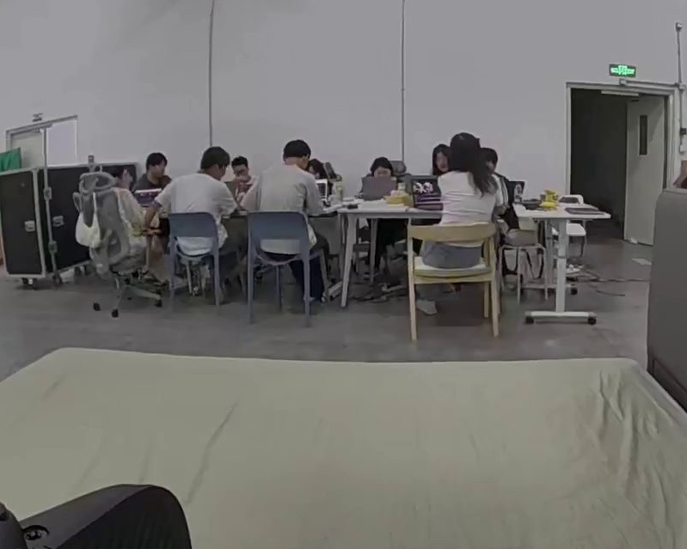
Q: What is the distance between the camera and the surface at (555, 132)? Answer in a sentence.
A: Its depth is about 5.5m.
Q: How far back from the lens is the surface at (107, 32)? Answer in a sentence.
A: I'd estimate 6.4m.
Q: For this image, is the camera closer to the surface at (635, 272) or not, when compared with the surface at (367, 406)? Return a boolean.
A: false
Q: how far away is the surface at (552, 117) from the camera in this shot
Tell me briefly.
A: 5.5m from the camera.
